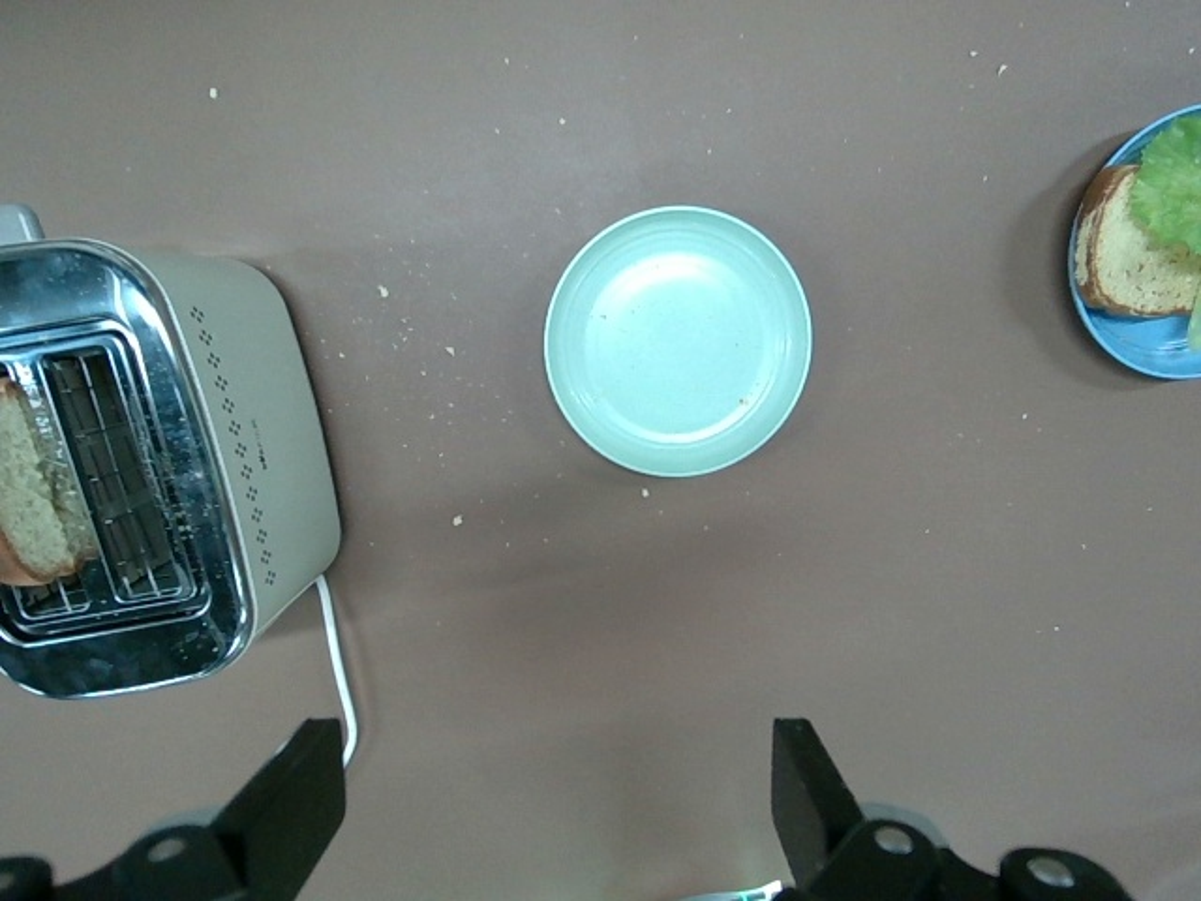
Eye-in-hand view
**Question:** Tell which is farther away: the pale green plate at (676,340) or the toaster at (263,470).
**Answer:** The pale green plate, I'd say.

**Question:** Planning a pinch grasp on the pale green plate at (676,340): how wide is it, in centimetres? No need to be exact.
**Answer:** Approximately 20cm.

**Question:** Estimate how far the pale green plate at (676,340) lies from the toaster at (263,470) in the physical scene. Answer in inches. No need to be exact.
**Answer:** Straight line: 12in.

